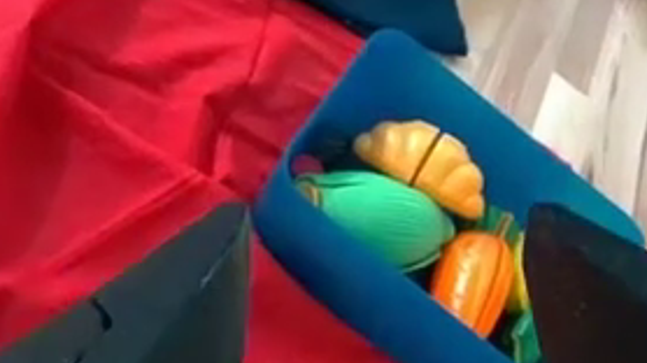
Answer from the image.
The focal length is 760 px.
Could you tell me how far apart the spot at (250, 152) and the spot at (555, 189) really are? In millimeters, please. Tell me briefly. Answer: roughly 166 millimetres
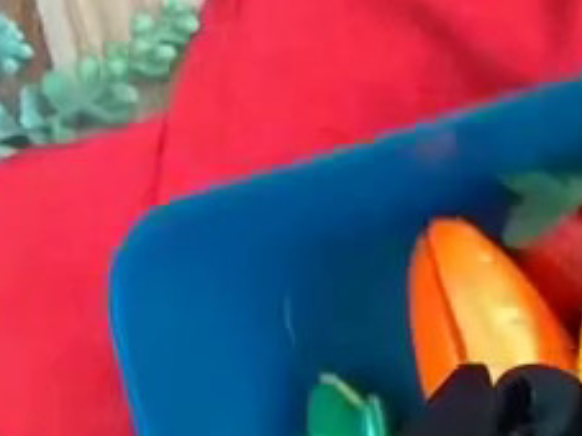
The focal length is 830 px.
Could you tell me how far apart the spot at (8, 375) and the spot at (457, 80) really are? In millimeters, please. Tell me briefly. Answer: roughly 152 millimetres
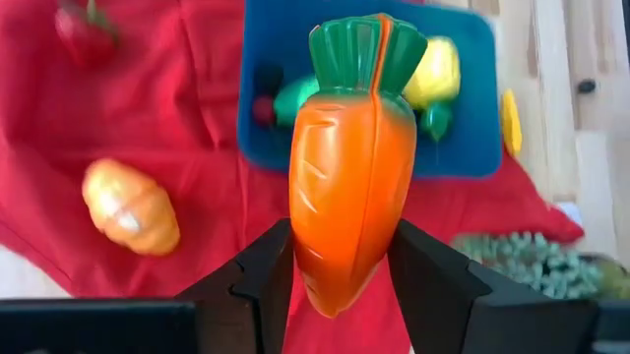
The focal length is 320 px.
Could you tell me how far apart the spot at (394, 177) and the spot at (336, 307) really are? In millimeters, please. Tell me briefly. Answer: roughly 45 millimetres
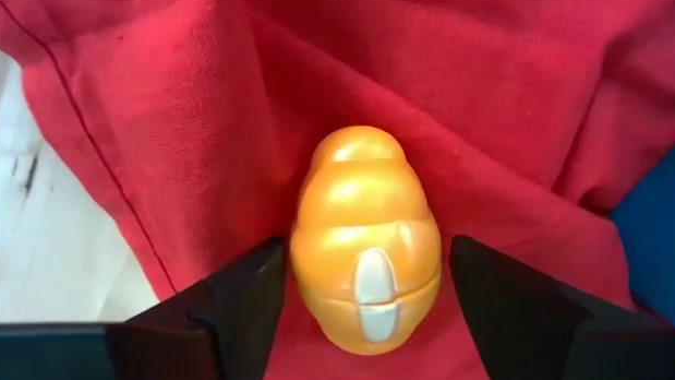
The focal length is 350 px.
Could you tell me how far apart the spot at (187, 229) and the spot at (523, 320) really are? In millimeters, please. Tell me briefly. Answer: roughly 76 millimetres
